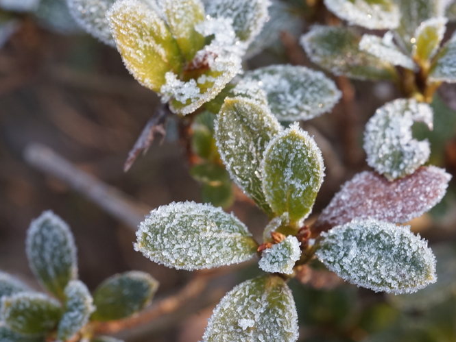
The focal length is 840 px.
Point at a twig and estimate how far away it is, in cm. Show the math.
Location: (86, 185)
Edge pixels: (26, 147), (142, 219)
Apparent size = √((142 - 26)² + (219 - 147)²) = 137 px
Real size ≈ 3.3 cm
Distance = focal length × real size / apparent size = 840 × 3.3 / 137 = 20.2 cm
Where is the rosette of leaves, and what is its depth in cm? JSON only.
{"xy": [286, 245], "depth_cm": 12.4}
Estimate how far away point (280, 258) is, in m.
0.12
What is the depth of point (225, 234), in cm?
12.5
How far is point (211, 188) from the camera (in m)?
0.15
